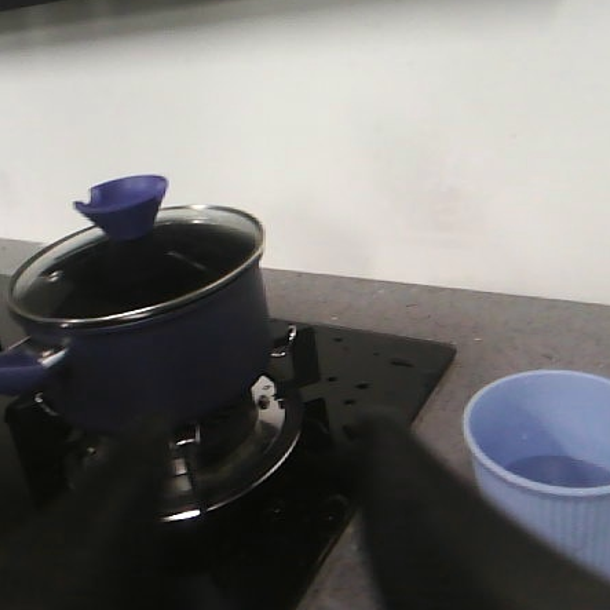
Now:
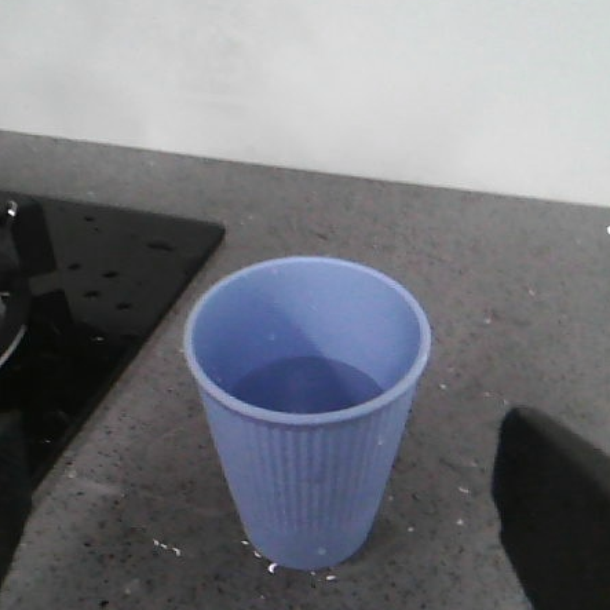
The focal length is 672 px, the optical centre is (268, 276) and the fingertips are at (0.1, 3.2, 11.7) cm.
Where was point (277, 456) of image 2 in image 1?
[547, 522]
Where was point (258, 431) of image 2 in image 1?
[531, 500]
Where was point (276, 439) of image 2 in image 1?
[546, 508]
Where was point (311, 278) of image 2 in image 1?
[559, 388]
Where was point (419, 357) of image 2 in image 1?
out of view
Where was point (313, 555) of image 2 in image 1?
out of view
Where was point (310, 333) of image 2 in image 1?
[557, 435]
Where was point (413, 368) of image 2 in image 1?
out of view
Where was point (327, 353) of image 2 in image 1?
[572, 452]
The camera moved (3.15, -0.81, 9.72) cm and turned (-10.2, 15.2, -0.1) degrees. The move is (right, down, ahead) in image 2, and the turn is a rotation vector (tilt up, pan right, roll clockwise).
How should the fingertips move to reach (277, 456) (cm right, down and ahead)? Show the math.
In image 1: (547, 522)
Lens distortion: small
Corrected for the turn = (547, 522) rotated by (10.2, -15.2, 0.1) degrees = (346, 381)
Parallax in y = 381 − 456 = -75 px
Pixels from centre = 381 − 276 = 105 px
Depth = (focal length × move down − pixels from centre × move ahead) / parallax = (672 × (-0.81) − 105 × 9.72) / (-75) = (-544.32 − 1020.6) / (-75) = -1564.92 / (-75) = 20.9 cm
Right of the camera = (x − centre x) × depth / focal length = (277 − 268) × 20.9 / 672 = 0.3 cm
Down from the camera = (y − centre y) × depth / focal length = (456 − 276) × 20.9 / 672 = 5.6 cm
Offset = (right, down, depth) − fingertips = (0.3, 5.6, 20.9) − (0.1, 3.2, 11.7) = (0.2, 2.4, 9.2) cm
Between the fingers? no
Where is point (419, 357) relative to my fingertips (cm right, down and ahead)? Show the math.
In image 1: out of view, so can't triangulate
Depth by eye ≈ 21.7 cm
Right of the camera = (x − centre x) × depth / focal length = (419 − 268) × 21.7 / 672 = 4.9 cm
Down from the camera = (y − centre y) × depth / focal length = (357 − 276) × 21.7 / 672 = 2.6 cm
Offset = (right, down, depth) − fingertips = (4.9, 2.6, 21.7) − (0.1, 3.2, 11.7) = (4.8, -0.6, 10.0) cm
Between the fingers? no
